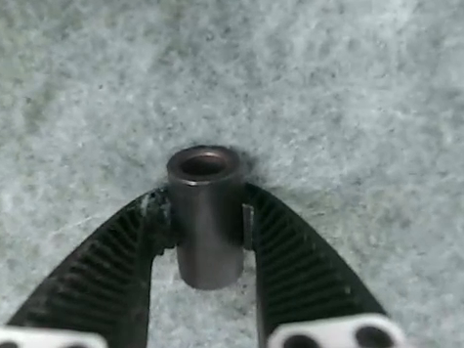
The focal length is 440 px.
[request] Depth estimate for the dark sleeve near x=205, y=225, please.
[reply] around 10.7 cm
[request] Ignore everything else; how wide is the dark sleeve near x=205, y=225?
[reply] around 1.7 cm
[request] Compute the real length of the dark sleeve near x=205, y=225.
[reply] around 3.9 cm
